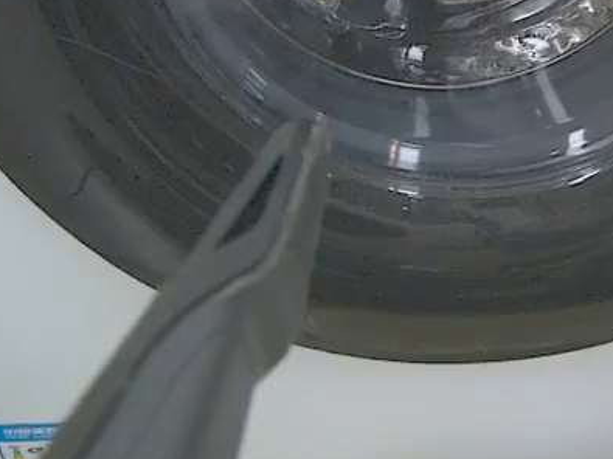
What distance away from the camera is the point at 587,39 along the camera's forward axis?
0.397 metres

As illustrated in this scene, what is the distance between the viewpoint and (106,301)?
1.597 ft

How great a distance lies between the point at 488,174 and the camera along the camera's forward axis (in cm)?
41.3

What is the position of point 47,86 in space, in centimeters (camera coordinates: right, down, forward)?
(-11.3, -6.5, 36.3)

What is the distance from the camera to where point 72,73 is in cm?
36.3

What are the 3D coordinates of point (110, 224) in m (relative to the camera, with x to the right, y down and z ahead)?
(-0.093, -0.005, 0.403)

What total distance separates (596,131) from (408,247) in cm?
12.2

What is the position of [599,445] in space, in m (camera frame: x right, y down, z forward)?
(0.217, 0.165, 0.568)

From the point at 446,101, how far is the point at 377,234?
86 mm

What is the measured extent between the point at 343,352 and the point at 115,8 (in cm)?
21.9

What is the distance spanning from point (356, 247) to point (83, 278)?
0.162 meters

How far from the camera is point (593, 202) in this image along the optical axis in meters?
0.390

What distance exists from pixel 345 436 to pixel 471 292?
0.627 feet

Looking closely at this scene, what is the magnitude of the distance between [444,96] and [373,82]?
4.2 cm

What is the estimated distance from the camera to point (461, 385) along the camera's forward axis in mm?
526

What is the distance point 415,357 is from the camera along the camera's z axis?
0.445m

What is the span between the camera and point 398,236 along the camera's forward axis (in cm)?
41.0

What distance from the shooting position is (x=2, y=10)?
1.125 feet
